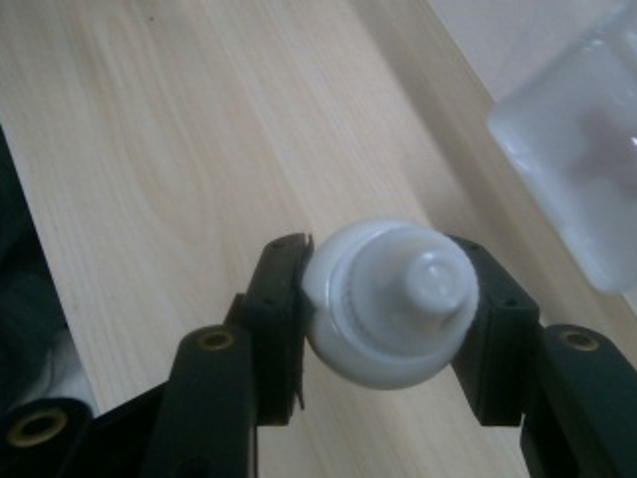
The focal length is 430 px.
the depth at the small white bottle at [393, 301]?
7.1 centimetres
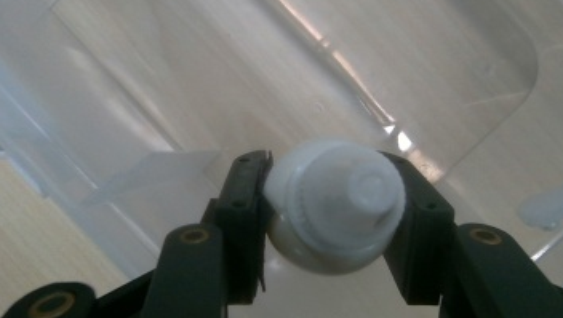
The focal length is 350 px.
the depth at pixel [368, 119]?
18.5 centimetres
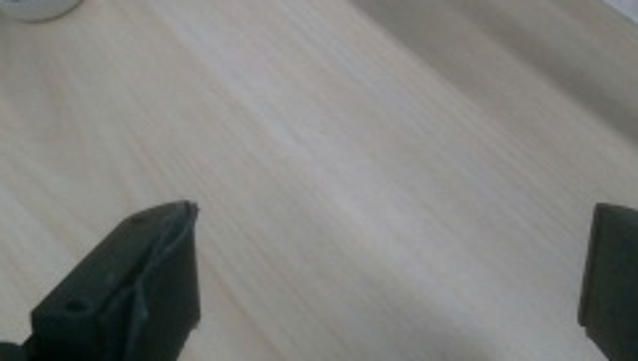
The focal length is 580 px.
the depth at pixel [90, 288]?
6.9 centimetres
